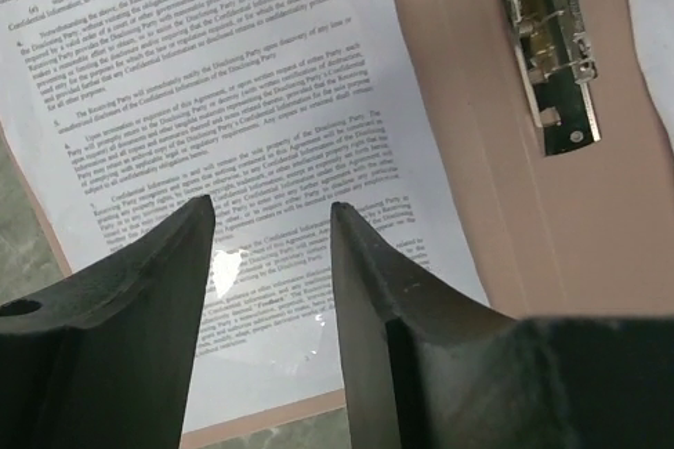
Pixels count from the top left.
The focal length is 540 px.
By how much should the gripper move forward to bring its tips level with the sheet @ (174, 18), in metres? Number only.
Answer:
0.136
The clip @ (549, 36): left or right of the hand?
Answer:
right
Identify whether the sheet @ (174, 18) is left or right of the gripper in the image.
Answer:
left
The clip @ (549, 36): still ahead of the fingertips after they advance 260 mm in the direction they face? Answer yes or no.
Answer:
No
